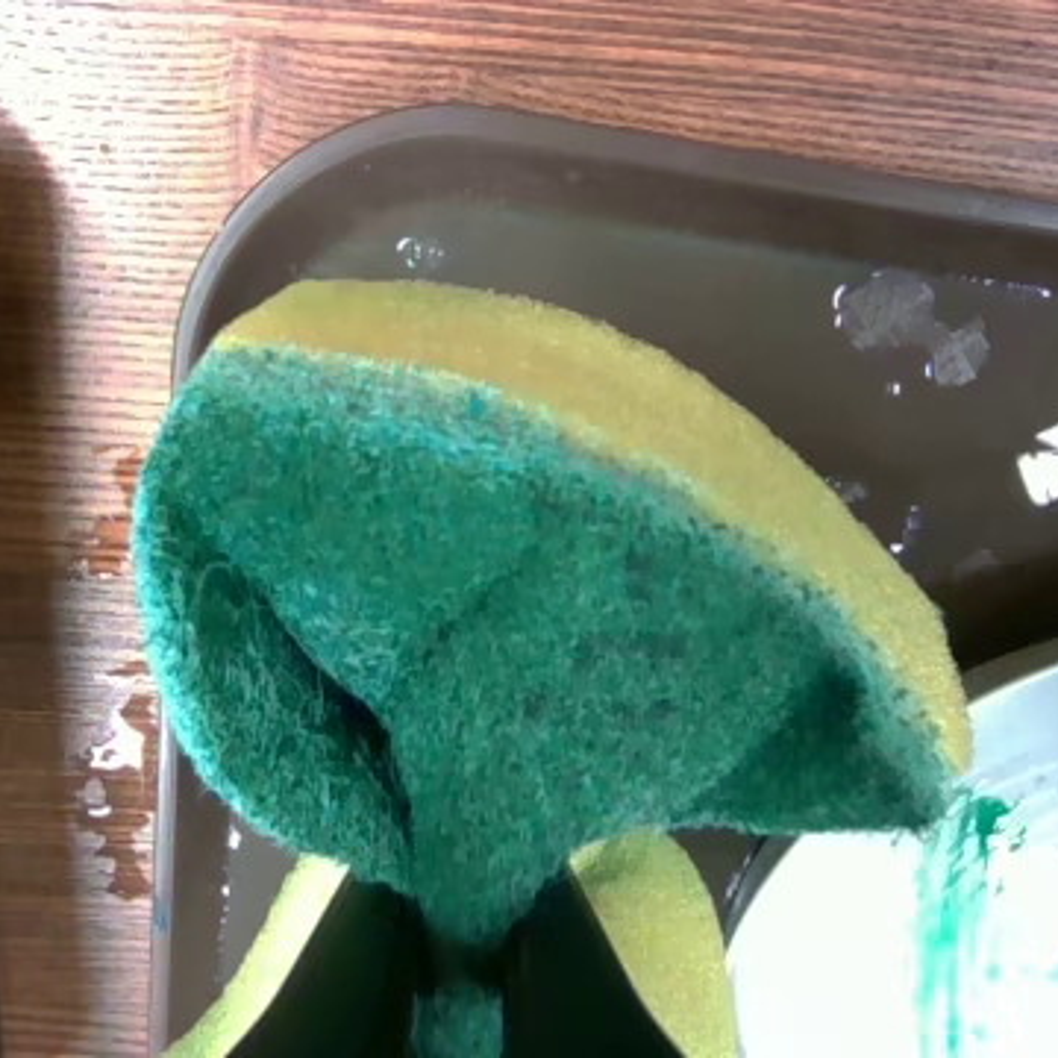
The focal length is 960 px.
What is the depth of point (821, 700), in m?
0.07
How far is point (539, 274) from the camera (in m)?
0.17
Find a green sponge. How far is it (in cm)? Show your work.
Position in the image: (539, 627)
Edge pixels: (171, 406), (833, 827)
Apparent span = sqrt((833 - 171)^2 + (827 - 406)^2) = 785 px
Real span ≈ 6.4 cm
Distance from the camera = focal length * real span / apparent span = 960 * 6.4 / 785 = 7.8 cm
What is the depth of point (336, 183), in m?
0.16
